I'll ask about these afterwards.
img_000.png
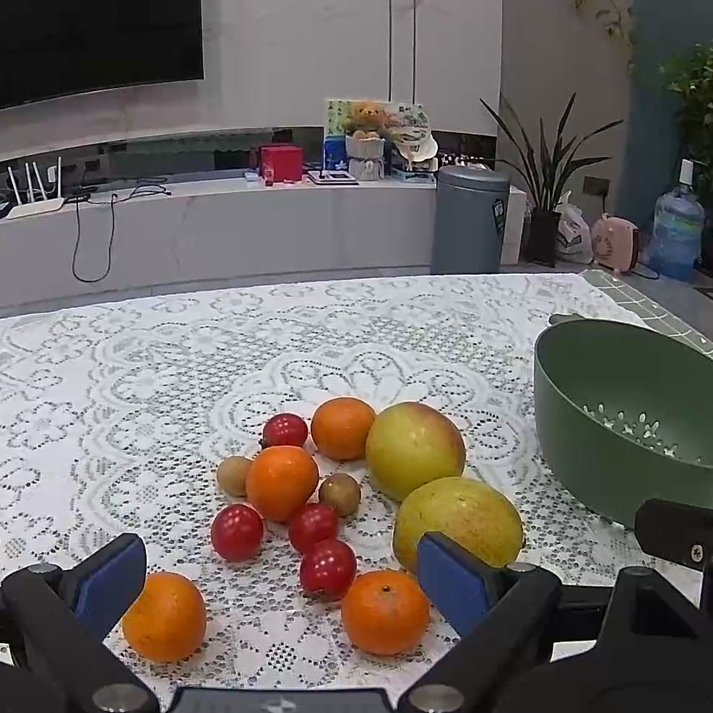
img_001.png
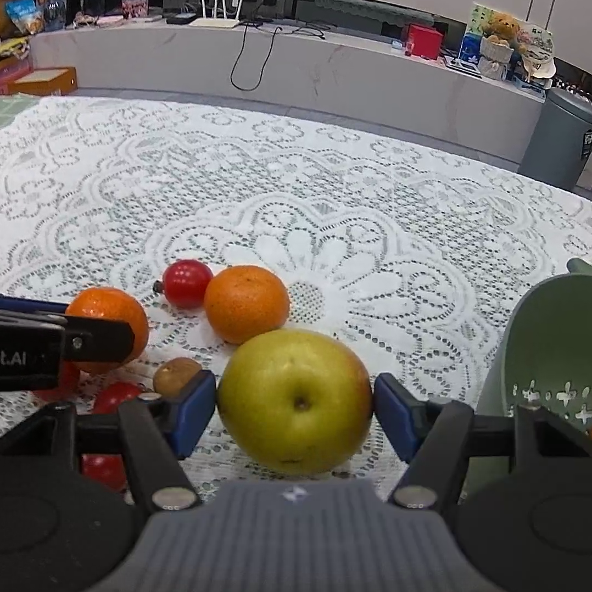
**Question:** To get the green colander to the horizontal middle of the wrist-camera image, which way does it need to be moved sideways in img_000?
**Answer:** Left

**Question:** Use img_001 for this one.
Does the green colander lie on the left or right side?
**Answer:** Right

